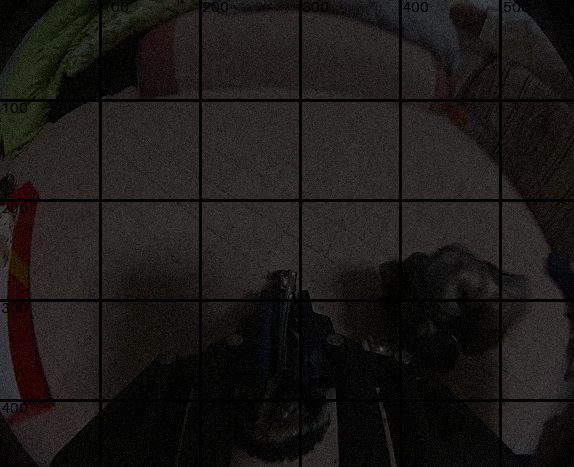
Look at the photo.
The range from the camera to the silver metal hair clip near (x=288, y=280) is 127 millimeters.
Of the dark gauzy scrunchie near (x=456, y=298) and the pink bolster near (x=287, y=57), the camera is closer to the dark gauzy scrunchie.
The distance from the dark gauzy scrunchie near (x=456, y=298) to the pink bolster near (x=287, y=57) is 456 millimeters.
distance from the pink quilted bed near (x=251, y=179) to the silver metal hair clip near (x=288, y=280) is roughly 103 millimeters
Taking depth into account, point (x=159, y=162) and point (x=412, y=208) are 264 millimeters apart.
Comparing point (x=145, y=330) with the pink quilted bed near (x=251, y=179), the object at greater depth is the pink quilted bed near (x=251, y=179).
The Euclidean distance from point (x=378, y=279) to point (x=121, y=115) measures 437 millimeters.
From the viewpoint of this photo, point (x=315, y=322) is 88 millimeters away.
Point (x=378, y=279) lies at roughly 152 millimeters from the camera.
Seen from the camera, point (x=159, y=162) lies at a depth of 188 millimeters.
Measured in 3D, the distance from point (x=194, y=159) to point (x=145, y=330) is 160 millimeters.
